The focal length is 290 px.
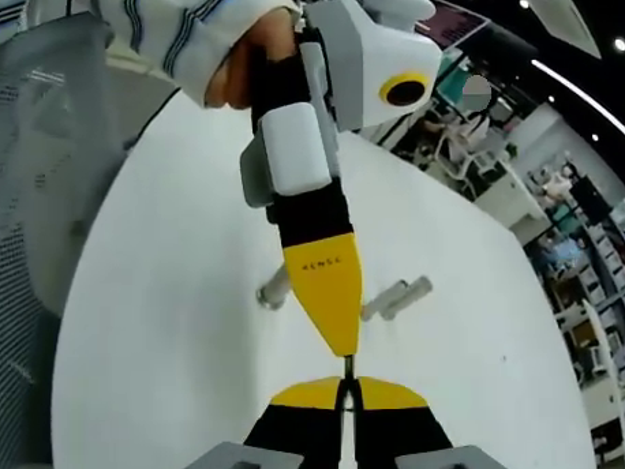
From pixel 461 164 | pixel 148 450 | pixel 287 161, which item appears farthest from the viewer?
pixel 461 164

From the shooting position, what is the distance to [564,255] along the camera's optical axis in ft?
9.965

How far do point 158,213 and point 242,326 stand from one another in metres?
0.128

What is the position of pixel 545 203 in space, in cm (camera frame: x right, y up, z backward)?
(319.9, 49.1, -308.8)

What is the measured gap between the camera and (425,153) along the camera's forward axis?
225.0cm

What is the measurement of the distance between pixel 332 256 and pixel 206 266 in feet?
0.554

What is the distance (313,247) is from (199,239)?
7.08 inches

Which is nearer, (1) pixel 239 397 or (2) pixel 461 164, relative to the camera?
(1) pixel 239 397

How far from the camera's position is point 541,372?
1.429ft

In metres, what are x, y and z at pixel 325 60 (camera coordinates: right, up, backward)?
(0.004, 0.080, -0.116)

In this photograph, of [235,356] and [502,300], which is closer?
[235,356]

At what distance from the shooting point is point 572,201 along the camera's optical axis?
8.892 ft

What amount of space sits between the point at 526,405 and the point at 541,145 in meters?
5.771

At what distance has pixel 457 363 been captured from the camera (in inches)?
12.68

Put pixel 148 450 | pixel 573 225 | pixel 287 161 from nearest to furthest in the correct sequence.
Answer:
pixel 287 161, pixel 148 450, pixel 573 225

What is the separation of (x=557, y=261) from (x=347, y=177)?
4.386 m

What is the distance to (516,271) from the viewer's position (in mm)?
684

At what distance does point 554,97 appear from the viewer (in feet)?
12.132

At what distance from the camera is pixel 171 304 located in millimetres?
200

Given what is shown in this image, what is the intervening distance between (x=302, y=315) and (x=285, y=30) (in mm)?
222

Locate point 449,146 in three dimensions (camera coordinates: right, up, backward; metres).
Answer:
(1.071, 0.720, -2.063)

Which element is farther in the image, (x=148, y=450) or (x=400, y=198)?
(x=400, y=198)

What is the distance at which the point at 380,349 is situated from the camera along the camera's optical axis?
0.275 meters
